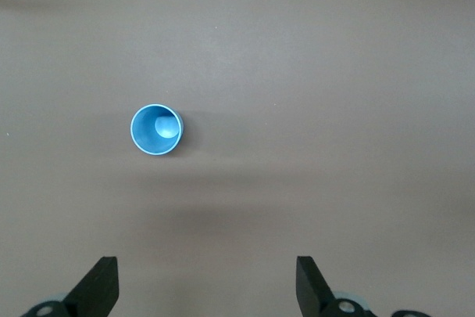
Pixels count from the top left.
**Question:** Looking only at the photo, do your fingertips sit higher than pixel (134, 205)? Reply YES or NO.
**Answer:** NO

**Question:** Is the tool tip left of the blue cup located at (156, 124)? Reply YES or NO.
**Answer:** NO

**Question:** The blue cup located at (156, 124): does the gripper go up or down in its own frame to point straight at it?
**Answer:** up

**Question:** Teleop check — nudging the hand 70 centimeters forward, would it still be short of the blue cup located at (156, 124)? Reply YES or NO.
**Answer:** NO

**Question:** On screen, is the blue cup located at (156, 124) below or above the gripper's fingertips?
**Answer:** above

